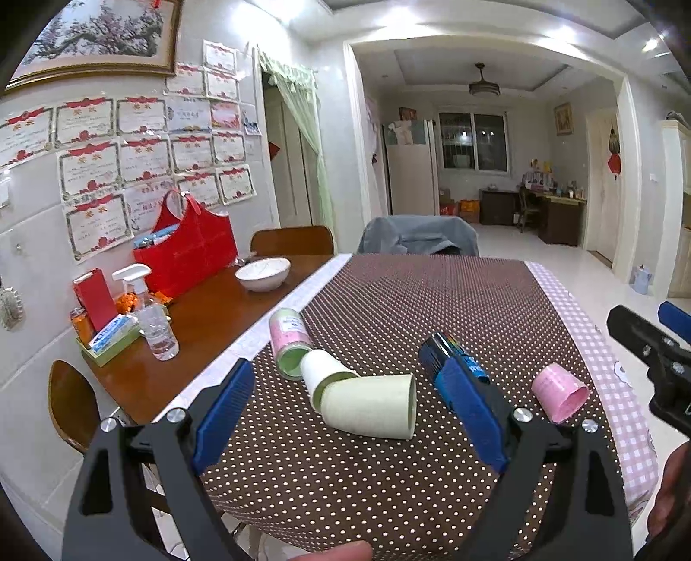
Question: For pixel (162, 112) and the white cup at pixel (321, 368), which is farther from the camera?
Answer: pixel (162, 112)

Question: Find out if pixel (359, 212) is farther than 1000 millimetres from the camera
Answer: yes

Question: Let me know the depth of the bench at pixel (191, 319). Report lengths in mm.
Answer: about 636 millimetres

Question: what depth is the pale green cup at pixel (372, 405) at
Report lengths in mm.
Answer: about 258 millimetres

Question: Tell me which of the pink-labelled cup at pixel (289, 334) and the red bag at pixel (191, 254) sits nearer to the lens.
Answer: the pink-labelled cup

